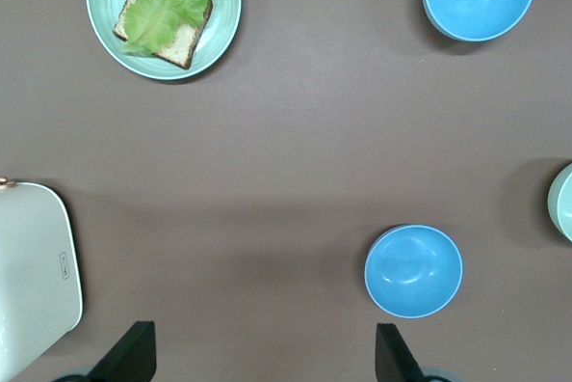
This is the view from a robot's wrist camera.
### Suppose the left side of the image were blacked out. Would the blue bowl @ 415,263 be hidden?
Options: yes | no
no

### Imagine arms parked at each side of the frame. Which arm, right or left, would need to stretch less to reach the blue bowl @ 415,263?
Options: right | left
right

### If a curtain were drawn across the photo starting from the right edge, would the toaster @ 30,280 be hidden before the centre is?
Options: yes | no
no

